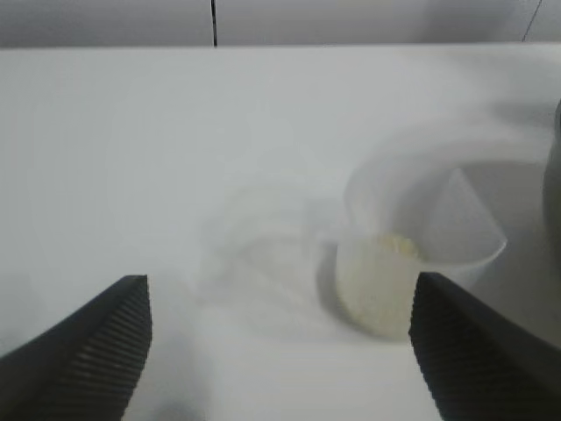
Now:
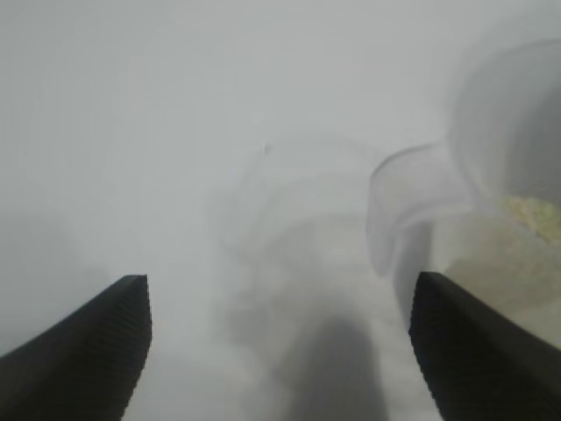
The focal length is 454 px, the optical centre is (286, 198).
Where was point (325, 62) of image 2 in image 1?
[286, 115]
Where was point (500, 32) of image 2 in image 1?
[409, 110]
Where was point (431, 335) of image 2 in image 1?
on the gripper
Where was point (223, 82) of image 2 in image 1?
[210, 119]
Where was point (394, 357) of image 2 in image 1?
[314, 311]
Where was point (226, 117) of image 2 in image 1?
[211, 145]
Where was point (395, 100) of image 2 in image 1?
[333, 147]
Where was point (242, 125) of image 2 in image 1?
[222, 152]
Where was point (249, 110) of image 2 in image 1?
[228, 141]
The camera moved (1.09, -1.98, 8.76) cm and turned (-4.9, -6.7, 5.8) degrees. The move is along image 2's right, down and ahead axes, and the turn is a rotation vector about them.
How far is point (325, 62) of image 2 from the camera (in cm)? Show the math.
Same point in image 1: (286, 115)
Lens distortion: small
Corrected for the turn = (286, 115) rotated by (4.9, 6.7, -5.8) degrees = (329, 71)
Parallax in y = 71 - 62 = 9 px, too small to triangulate
Estimated depth: about 25.8 cm
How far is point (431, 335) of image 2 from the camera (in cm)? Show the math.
Same point in image 1: it moves with the camera, so can't triangulate
Estimated depth: about 11.0 cm
